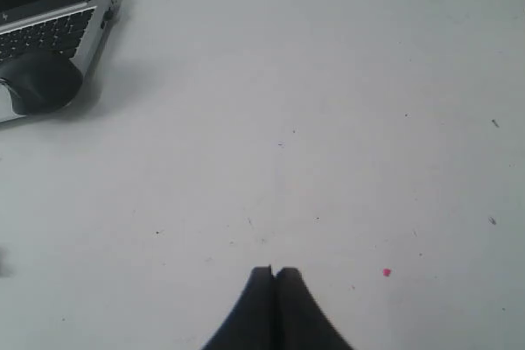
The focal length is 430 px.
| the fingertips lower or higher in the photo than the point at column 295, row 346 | higher |
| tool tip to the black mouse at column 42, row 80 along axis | 29.8 centimetres |
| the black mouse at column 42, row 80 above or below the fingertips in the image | above |
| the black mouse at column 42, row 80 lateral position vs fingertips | left 20.6 centimetres |
